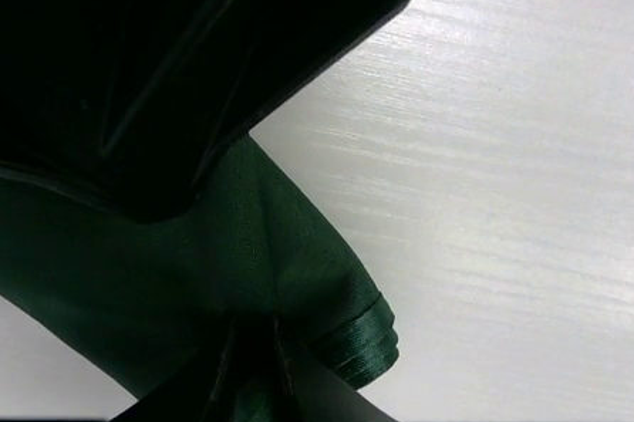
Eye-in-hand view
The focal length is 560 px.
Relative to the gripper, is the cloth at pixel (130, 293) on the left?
Yep.
